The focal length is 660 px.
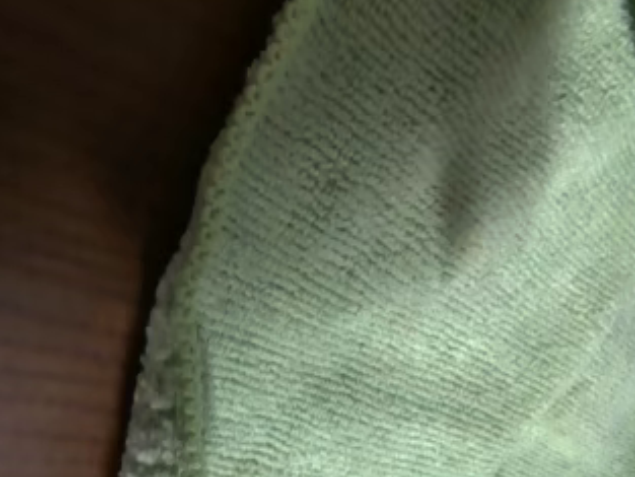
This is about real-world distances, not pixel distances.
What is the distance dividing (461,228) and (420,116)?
0.093 feet

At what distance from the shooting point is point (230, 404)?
114 mm

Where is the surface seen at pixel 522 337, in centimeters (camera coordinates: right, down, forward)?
(4.9, 2.5, 16.7)

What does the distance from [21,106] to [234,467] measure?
7.7 centimetres

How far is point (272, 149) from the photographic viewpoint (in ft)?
0.334

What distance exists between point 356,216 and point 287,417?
41 mm

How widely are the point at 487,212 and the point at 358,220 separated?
0.034 meters

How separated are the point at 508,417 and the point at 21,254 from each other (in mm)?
139

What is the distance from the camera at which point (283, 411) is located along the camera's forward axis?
12.4 cm

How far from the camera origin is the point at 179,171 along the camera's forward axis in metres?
0.093

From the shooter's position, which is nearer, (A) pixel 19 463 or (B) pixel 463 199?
(A) pixel 19 463

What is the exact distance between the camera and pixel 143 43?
8.2cm

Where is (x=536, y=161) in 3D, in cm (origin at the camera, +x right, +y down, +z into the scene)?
(4.4, -1.5, 14.2)

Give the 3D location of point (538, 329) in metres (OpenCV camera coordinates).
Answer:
(0.054, 0.023, 0.170)

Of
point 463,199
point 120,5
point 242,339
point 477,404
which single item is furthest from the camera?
point 477,404

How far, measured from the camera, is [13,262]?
0.082 m

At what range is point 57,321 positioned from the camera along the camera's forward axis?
90 millimetres

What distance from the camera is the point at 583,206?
0.526 feet

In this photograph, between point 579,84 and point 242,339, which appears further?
point 579,84

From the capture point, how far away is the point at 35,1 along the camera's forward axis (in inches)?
2.84

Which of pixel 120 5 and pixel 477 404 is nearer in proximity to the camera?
pixel 120 5

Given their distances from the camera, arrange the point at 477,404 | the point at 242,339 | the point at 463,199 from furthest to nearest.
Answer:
the point at 477,404 > the point at 463,199 > the point at 242,339

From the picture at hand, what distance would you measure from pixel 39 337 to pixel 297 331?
4.6 centimetres
